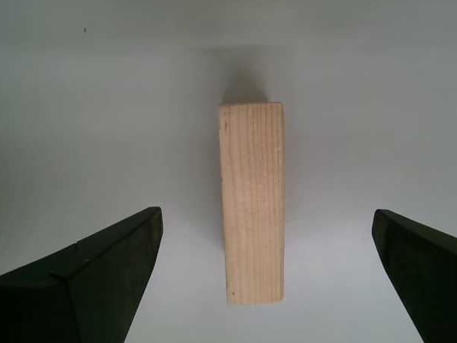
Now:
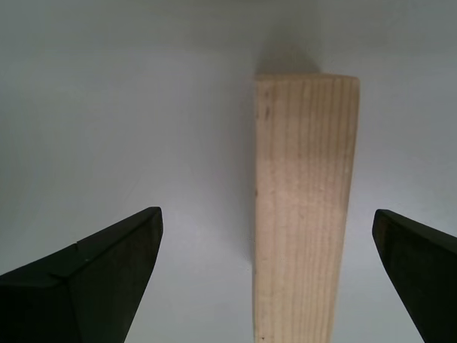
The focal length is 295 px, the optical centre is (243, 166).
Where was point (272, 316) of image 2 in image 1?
[239, 274]
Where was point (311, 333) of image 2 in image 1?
[268, 286]
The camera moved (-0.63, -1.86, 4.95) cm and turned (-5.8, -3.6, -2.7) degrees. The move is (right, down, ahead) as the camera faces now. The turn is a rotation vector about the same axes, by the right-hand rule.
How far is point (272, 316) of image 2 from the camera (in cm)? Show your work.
Same point in image 1: (239, 274)
Lens distortion: small
Without the rotation = (239, 274) rotated by (5.8, 3.6, 2.7) degrees = (253, 241)
Shift in y = 241 - 316 = -75 px
Pixels from centre = 241 - 166 = 75 px
Depth = (focal length * move down - pixels from centre * move ahead) / shift = (295 * (-1.86) - 75 * 4.95) / (-75) = (-548.7 - 371.25) / (-75) = -919.95 / (-75) = 12.3 cm
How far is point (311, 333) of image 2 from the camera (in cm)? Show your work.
Same point in image 1: (268, 286)
Lens distortion: small
Without the rotation = (268, 286) rotated by (5.8, 3.6, 2.7) degrees = (281, 255)
Shift in y = 255 - 333 = -78 px
Pixels from centre = 255 - 166 = 89 px
Depth = (focal length * move down - pixels from centre * move ahead) / shift = (295 * (-1.86) - 89 * 4.95) / (-78) = (-548.7 - 440.55) / (-78) = -989.25 / (-78) = 12.7 cm
